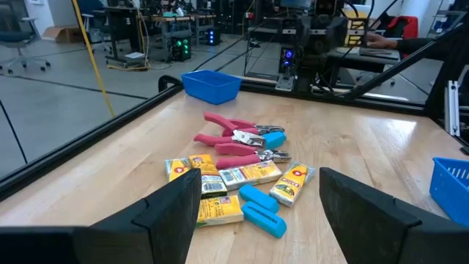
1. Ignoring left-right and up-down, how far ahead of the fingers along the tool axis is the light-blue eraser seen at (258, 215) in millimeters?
Approximately 140mm
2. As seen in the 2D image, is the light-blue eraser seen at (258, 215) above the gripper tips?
No
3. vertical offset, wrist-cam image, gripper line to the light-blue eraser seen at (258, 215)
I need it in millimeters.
Down: 134mm
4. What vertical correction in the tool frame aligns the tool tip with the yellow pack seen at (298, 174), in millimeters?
Down: 124mm
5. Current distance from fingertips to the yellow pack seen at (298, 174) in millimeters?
Approximately 266mm
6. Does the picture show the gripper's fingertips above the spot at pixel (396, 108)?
No
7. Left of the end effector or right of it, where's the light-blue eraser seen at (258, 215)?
Right
